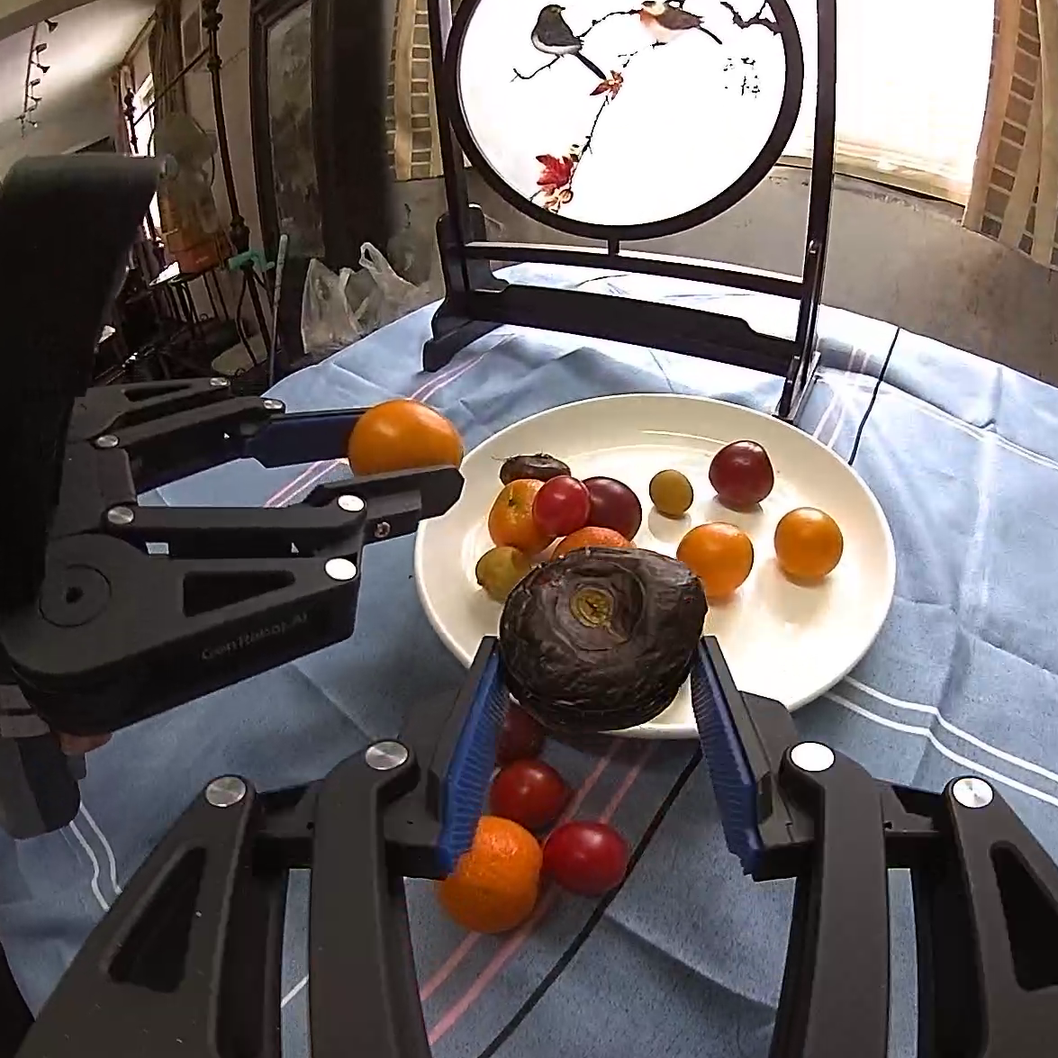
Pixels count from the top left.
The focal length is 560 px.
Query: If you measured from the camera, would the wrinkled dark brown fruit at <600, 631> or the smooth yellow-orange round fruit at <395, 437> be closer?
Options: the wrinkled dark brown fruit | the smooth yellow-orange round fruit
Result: the wrinkled dark brown fruit
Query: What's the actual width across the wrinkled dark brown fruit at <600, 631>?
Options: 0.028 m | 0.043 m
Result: 0.043 m
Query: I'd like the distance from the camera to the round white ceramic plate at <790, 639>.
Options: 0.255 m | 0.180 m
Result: 0.255 m
